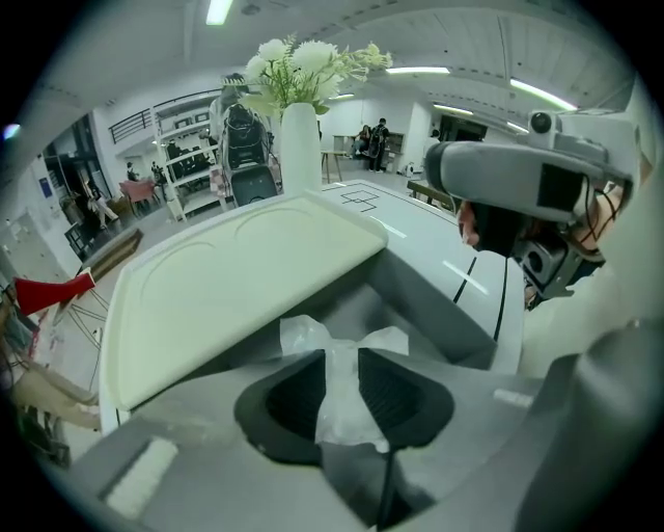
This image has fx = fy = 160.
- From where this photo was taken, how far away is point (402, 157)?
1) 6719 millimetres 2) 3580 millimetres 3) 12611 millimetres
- 2)
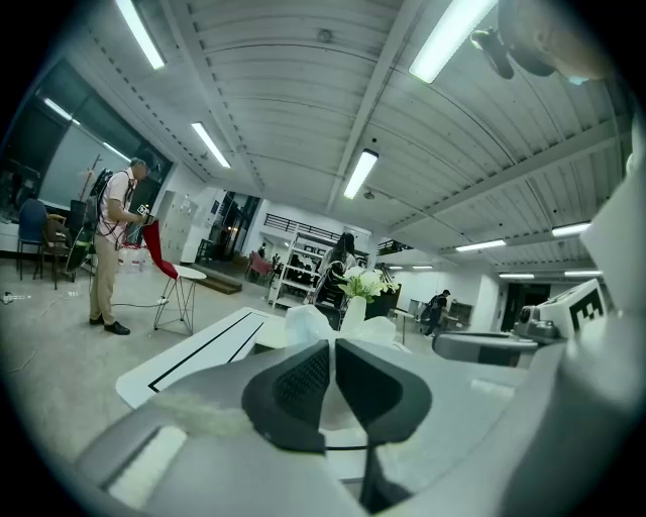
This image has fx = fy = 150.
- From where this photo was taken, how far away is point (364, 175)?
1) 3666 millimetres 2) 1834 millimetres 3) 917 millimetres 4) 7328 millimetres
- 2)
